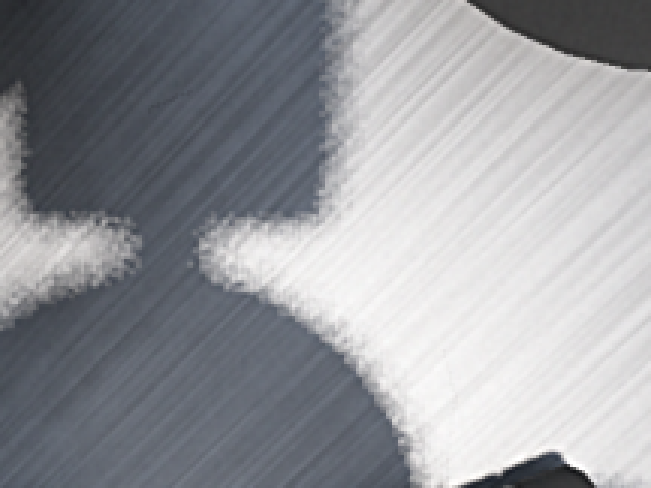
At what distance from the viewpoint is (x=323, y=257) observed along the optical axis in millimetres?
115

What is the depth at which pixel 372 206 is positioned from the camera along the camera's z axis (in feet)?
0.382

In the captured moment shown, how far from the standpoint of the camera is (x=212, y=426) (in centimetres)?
11.2

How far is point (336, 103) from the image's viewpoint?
0.383 ft

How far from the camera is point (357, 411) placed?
11.4 centimetres

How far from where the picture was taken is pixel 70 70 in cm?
11.3

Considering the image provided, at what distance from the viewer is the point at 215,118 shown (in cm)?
11.5
